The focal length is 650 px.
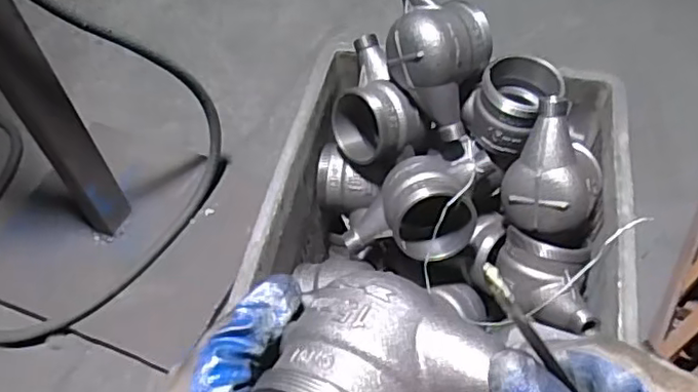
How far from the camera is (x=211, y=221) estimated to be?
35.10 inches

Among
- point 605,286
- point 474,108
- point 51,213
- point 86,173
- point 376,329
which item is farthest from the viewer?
point 51,213

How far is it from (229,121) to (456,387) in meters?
0.780

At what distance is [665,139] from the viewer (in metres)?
0.942

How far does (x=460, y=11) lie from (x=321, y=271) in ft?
0.939

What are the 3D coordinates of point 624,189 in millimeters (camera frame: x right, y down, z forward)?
(249, -6, 585)

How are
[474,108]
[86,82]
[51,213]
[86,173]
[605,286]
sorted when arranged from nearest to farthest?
[605,286], [474,108], [86,173], [51,213], [86,82]

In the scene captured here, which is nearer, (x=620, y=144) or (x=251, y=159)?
(x=620, y=144)

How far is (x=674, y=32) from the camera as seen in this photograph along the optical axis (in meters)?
1.080

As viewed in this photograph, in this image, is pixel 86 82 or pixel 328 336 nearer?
pixel 328 336

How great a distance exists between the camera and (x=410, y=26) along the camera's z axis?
1.953ft

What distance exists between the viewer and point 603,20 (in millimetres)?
1104

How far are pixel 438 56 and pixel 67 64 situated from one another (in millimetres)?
741

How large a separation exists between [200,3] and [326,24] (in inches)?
9.00

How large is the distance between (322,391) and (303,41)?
914mm

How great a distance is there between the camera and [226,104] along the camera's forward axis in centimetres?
101.0

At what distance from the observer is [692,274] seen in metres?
0.655

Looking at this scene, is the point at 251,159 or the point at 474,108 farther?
the point at 251,159

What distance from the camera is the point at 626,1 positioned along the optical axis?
1138 mm

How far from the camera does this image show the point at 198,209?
0.887 meters

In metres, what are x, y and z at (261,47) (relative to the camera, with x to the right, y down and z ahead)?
(-0.148, -0.250, 1.093)

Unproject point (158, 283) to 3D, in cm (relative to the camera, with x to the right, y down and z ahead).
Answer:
(-24.9, 11.5, 84.7)

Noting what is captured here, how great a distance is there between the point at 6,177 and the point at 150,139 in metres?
0.214
